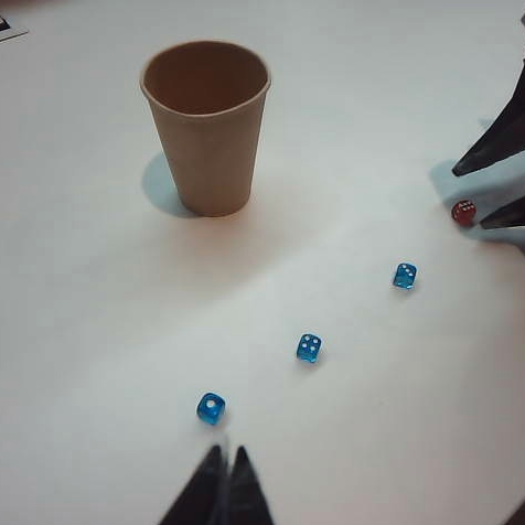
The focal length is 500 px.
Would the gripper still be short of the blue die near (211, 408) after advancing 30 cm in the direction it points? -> no
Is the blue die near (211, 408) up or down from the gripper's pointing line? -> Shift down.
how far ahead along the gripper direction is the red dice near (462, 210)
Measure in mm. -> That'd be 260 mm.
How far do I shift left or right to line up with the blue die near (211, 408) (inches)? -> Close to 1.0 in to the left.
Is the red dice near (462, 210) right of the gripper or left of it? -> Right!
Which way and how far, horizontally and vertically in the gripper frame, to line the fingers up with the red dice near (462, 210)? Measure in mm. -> You'd move 136 mm to the right and 55 mm down.
